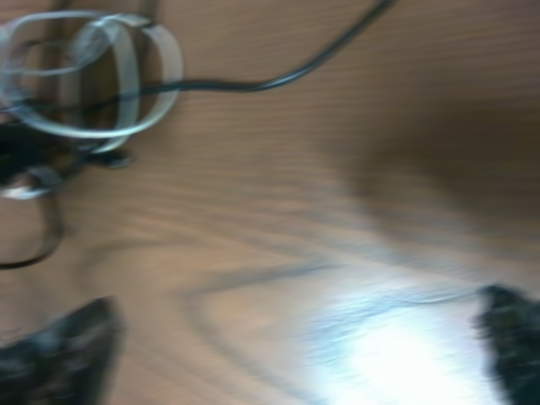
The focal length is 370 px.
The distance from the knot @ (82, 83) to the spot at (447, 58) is 271mm.
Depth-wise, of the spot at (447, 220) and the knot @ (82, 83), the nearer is the spot at (447, 220).
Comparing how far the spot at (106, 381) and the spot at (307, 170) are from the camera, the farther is the spot at (307, 170).
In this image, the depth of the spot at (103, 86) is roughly 287mm.
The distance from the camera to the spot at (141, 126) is 248mm.
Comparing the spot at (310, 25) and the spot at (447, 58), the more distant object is the spot at (310, 25).
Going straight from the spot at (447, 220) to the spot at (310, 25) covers 125mm.
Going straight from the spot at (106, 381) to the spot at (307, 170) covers 136mm.
